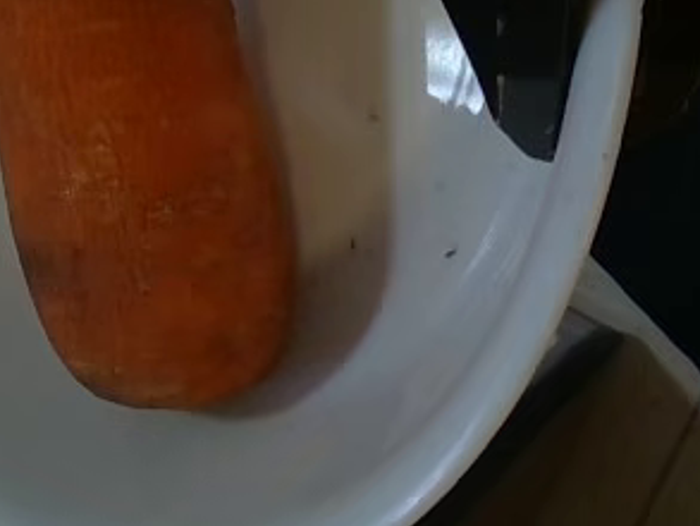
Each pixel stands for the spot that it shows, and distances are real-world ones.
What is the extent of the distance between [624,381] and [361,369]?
663 mm

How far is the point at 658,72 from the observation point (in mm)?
72

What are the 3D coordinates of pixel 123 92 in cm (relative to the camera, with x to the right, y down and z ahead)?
(-2.7, -2.1, 12.0)

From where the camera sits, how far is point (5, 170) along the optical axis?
13.2 centimetres

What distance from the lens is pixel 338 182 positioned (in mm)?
134

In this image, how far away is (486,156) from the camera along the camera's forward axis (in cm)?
11.6

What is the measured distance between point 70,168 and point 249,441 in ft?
0.134

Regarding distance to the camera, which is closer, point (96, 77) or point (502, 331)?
point (502, 331)

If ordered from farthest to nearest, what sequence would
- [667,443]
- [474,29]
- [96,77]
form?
1. [667,443]
2. [96,77]
3. [474,29]

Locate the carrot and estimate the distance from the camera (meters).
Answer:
[91, 60], 0.120 meters

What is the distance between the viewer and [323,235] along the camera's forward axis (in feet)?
0.439

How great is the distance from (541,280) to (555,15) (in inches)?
0.80

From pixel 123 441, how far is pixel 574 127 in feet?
0.281

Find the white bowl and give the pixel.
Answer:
(209, 488)

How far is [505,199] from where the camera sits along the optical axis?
11.0 centimetres

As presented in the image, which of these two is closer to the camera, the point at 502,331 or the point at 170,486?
the point at 502,331

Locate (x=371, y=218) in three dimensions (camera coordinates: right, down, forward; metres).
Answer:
(0.003, -0.006, 0.131)

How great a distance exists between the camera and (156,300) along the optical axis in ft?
0.407

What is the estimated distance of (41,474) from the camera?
5.07 inches
